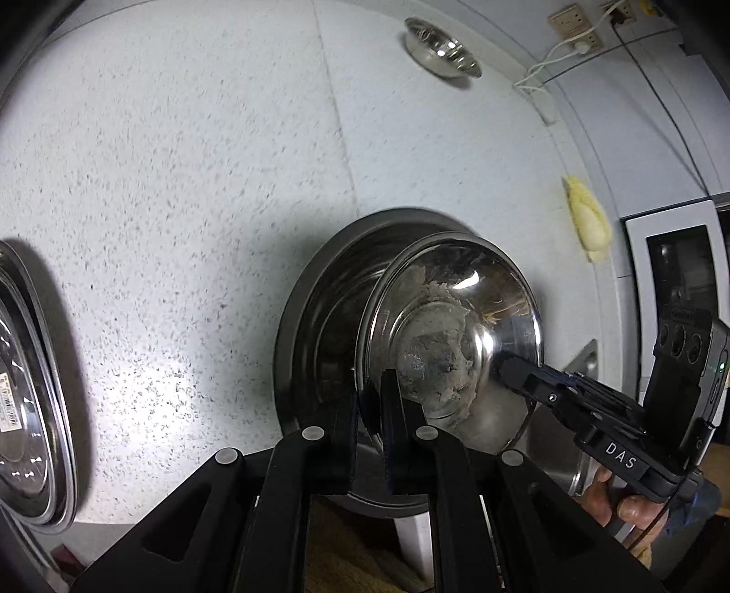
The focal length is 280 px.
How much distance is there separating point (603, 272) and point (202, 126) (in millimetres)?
667

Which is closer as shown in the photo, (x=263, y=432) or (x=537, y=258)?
(x=263, y=432)

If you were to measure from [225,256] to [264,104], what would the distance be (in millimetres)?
123

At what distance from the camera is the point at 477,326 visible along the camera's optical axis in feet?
0.536

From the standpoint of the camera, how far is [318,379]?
123 mm

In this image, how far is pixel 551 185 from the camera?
372 millimetres

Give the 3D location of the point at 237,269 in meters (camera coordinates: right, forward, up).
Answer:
(-0.073, 0.148, 0.022)

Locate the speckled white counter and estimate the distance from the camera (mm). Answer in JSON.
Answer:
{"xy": [183, 183], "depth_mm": 134}

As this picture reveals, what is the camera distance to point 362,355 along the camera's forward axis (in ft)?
0.353

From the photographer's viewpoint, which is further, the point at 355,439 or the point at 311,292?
the point at 311,292

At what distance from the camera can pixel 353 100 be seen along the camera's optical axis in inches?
7.75

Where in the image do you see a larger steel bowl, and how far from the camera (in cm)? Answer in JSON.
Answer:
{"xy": [320, 319], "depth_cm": 12.1}

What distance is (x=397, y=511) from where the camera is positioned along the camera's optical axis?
131 mm

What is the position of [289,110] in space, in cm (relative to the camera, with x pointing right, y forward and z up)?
(-5.7, 16.9, 14.9)

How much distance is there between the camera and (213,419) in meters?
0.133

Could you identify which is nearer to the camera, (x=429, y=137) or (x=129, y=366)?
(x=129, y=366)

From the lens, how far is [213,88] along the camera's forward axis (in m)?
0.141

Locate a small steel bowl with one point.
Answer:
[440, 48]

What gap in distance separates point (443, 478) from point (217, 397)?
0.420 ft

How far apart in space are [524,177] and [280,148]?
0.329m

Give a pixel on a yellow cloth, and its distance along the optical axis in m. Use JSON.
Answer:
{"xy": [589, 224], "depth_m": 0.373}
